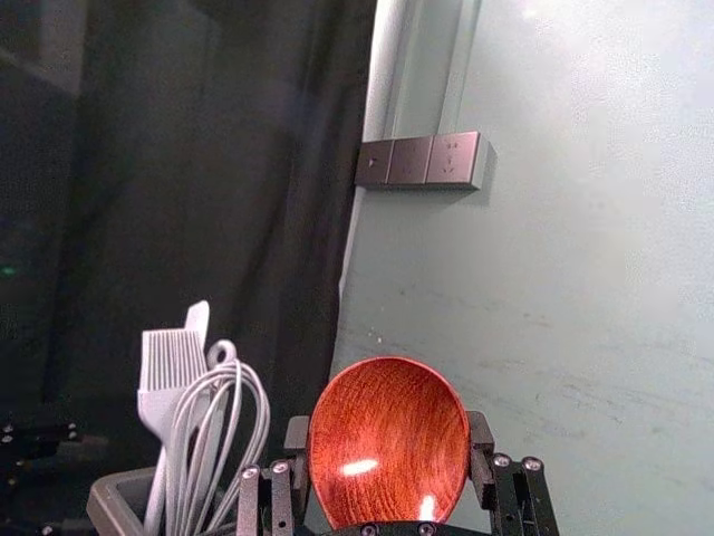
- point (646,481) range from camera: 53.4cm
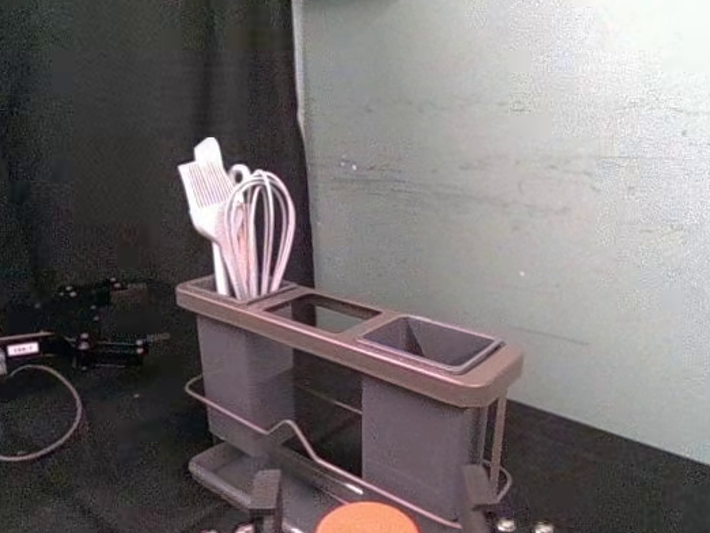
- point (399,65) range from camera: 86.6cm
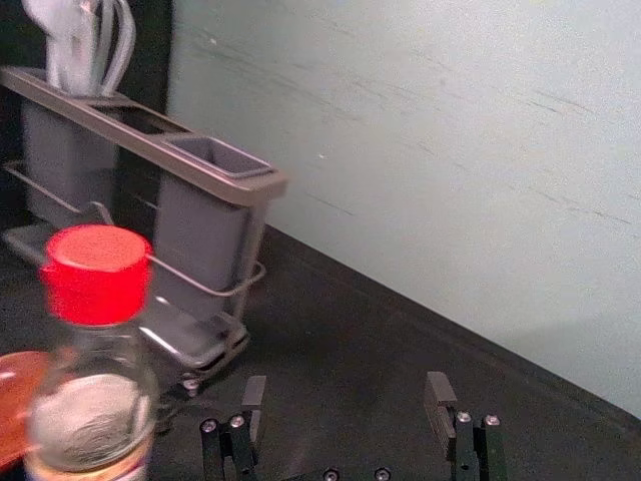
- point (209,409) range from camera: 28.4cm
